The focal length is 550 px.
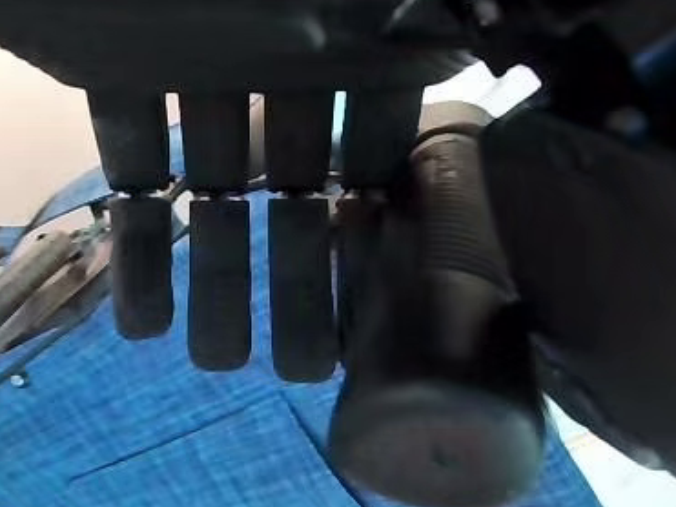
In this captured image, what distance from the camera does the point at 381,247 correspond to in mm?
86

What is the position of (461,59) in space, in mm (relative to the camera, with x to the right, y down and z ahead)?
(15, -24, 72)

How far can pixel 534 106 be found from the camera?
0.059 metres

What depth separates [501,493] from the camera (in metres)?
0.068

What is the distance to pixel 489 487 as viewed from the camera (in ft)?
0.223

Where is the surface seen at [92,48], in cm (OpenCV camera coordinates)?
(-3.0, -2.5, 6.5)

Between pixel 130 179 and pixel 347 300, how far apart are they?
0.050m

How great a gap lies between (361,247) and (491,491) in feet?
0.140

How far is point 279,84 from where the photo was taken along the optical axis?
0.251 feet

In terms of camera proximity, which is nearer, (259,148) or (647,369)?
(647,369)

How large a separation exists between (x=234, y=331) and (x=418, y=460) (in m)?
0.056

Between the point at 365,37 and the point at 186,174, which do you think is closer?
the point at 365,37

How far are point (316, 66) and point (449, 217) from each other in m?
0.029

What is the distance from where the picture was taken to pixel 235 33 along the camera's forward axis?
0.206ft

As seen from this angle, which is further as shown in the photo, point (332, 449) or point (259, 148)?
point (259, 148)

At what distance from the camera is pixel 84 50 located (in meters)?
0.065

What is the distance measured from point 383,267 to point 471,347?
19 millimetres

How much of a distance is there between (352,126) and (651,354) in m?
0.057

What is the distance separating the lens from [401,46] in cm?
6.8

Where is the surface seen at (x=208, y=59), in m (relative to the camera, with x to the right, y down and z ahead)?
(-0.016, -0.024, 0.069)

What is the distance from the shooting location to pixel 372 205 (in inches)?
3.97
